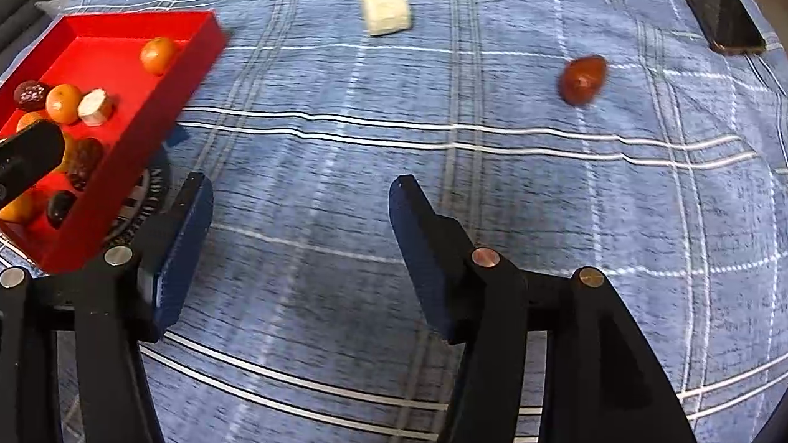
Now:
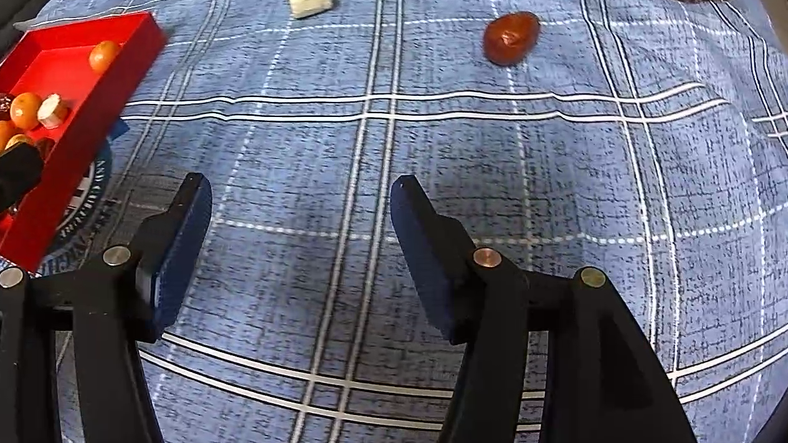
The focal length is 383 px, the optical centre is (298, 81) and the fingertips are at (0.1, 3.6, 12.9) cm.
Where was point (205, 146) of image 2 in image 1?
[283, 164]
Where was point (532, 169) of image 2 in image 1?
[601, 207]
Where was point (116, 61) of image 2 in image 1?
[176, 62]
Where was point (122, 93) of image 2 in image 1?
[180, 96]
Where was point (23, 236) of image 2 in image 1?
[68, 247]
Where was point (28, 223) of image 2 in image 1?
[74, 234]
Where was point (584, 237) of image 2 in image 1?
[642, 269]
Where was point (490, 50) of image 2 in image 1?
[566, 90]
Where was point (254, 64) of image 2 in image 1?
[330, 80]
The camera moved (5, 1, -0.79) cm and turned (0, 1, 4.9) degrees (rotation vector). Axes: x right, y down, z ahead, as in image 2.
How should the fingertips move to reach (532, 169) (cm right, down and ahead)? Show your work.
In image 1: (601, 207)
Lens distortion: too large to triangulate
Depth ~ 16.2 cm
Right of the camera ~ 11.7 cm
Down from the camera ~ 4.4 cm
From the fingertips = (right, down, depth) - fingertips = (11.7, 4.4, 16.2) - (0.1, 3.6, 12.9) = (11.6, 0.8, 3.3) cm
If I closed now, would that point be between the fingertips? no
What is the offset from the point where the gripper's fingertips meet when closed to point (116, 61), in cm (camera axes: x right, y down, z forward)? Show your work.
In image 1: (176, 62)
Lens distortion: too large to triangulate
Depth ~ 28.0 cm
Right of the camera ~ -14.6 cm
Down from the camera ~ -1.6 cm
From the fingertips = (right, down, depth) - fingertips = (-14.6, -1.6, 28.0) - (0.1, 3.6, 12.9) = (-14.7, -5.2, 15.1) cm
If I closed now, would that point be between the fingertips? no
